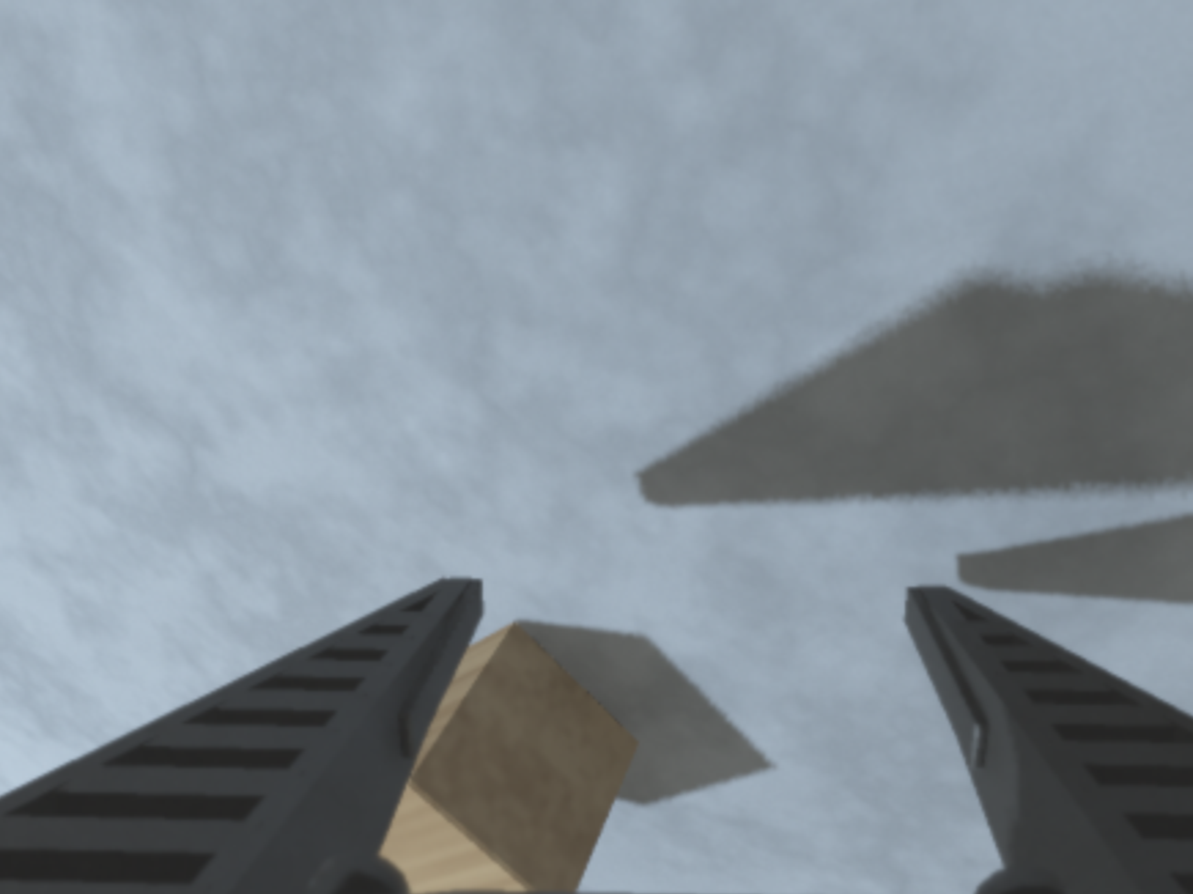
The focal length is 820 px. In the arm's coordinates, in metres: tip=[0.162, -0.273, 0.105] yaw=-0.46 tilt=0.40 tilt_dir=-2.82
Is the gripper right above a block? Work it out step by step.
Block: pixel (508, 777)
Going straight down, the gripper lands at: (724, 527)
Offset right in the picture ≈ -0.028 m
Offset up in the picture ≈ -0.042 m
Picture right, in the arm's axes = (cos(yaw), sin(yaw)) = (cos(-0.46), sin(-0.46)) = (0.896, -0.444)
Picture up, in the arm's axes = (-sin(yaw), cos(yaw)) = (0.444, 0.896)
Move = offset right × picture right + offset up × picture up = -0.028 × (0.896, -0.444) + (-0.042) × (0.444, 0.896) = (-0.044, -0.025) m
Target = tip + move = (0.162, -0.273) + (-0.044, -0.025) = (0.118, -0.298) m
Length of the move = √((-0.044)² + (-0.025)²) = 0.051 m
Lined up (within 0.02 m)? 0.051 ≥ 0.02, so no
